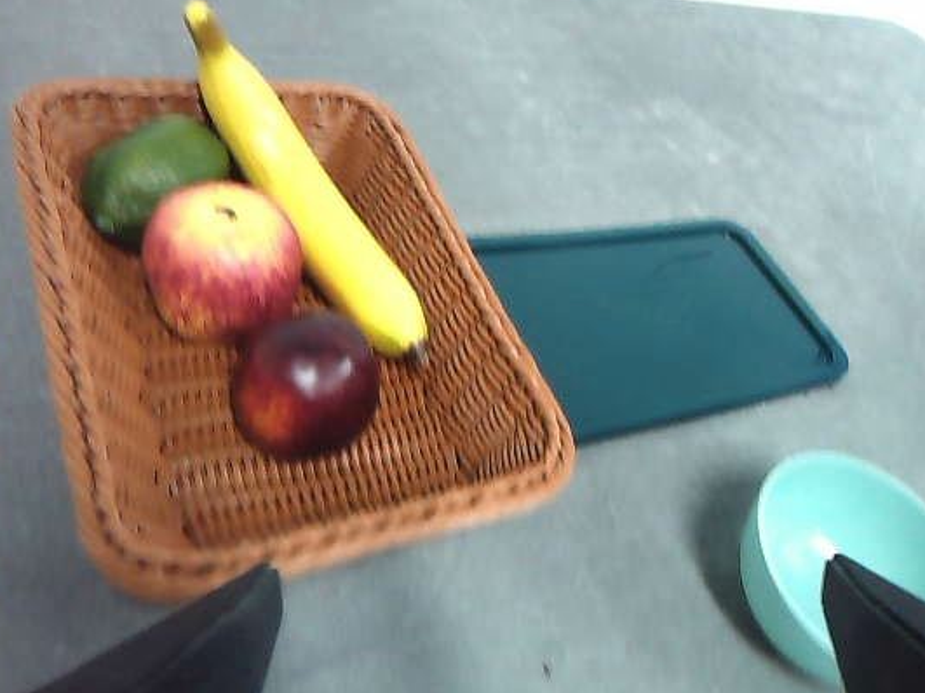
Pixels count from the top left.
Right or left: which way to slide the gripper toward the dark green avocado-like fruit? left
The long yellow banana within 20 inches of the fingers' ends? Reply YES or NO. YES
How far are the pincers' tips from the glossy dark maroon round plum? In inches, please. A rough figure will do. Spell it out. nine inches
